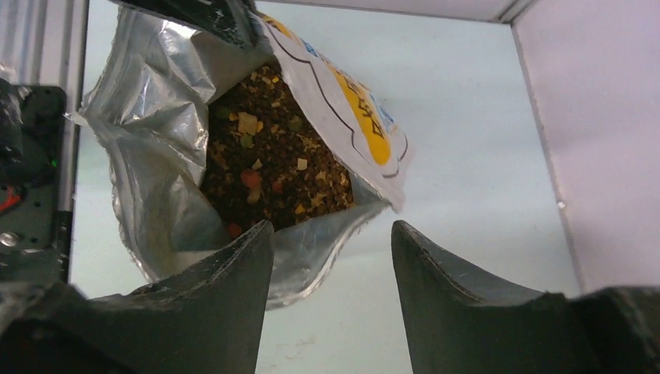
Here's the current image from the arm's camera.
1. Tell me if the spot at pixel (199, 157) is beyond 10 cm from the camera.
Yes.
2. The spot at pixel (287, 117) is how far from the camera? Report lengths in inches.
Roughly 14.1 in.
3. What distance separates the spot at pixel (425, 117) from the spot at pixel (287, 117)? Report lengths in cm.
Roughly 27.2 cm.
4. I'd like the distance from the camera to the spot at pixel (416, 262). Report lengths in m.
Roughly 0.101 m.
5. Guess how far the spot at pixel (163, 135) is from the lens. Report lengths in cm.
Roughly 23.4 cm.
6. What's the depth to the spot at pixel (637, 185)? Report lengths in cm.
Roughly 46.5 cm.
